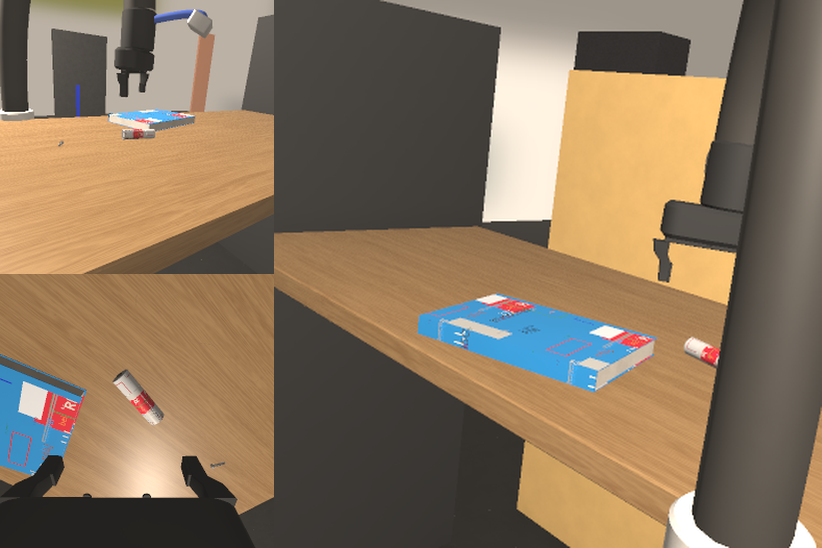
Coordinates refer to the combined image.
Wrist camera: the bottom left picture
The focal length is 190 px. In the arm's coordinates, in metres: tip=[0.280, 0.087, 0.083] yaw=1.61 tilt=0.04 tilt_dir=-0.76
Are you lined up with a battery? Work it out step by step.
Battery: pixel (138, 397)
Where the gripper would land: (129, 409)
Gap right in the picture ≈ 0.013 m
Gap up in the picture ≈ 0.027 m
Picture right, in the arm's axes = (cos(yaw), sin(yaw)) = (cos(1.61), sin(1.61)) = (-0.039, 0.999)
Picture up, in the arm's axes = (-sin(yaw), cos(yaw)) = (-0.999, -0.039)
Move = gap right × picture right + gap up × picture up = 0.013 × (-0.039, 0.999) + 0.027 × (-0.999, -0.039) = (-0.027, 0.012) m
New position = tip + move = (0.280, 0.087) + (-0.027, 0.012) = (0.253, 0.099) m
Length of the move = √((-0.027)² + 0.012²) = 0.030 m
Lined up (within 0.02 m)? 0.030 ≥ 0.02, so no
